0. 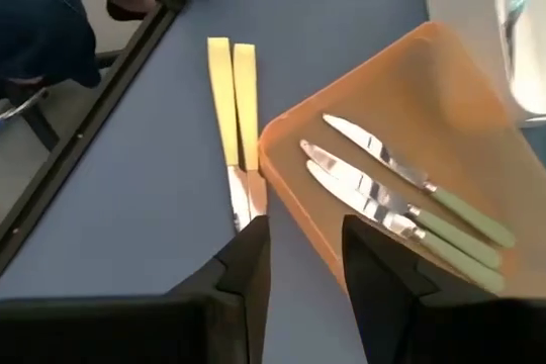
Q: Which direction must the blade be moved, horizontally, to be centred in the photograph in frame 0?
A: Left.
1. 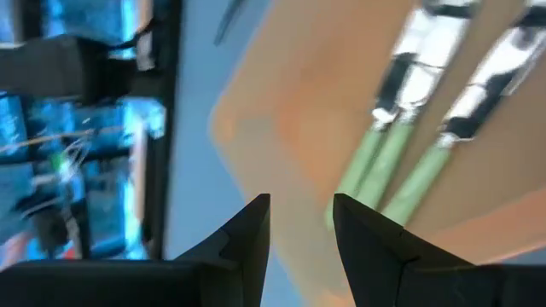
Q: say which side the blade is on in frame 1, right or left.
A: Right.
